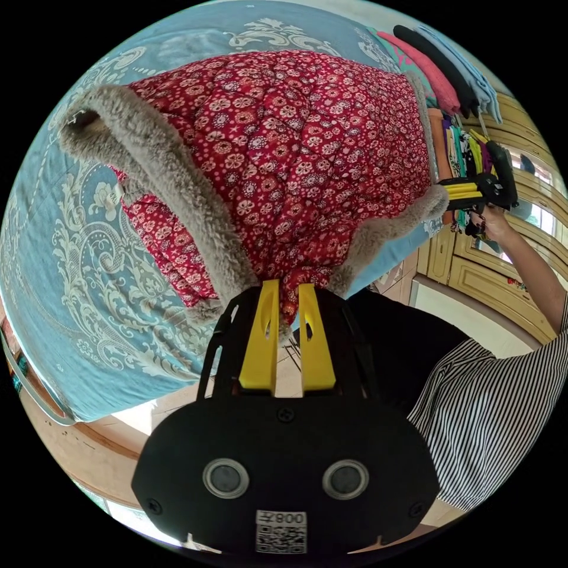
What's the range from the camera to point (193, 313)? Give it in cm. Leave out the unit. 20.3
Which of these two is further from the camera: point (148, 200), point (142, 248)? point (142, 248)
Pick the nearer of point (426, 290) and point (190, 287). point (190, 287)
